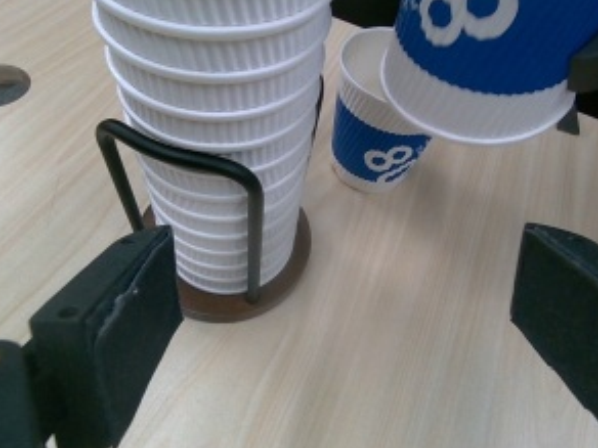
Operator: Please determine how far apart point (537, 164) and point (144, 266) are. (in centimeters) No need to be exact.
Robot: Around 37 cm.
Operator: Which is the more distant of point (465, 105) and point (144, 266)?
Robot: point (465, 105)
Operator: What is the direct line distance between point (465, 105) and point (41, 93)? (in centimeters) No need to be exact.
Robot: Roughly 32 cm.
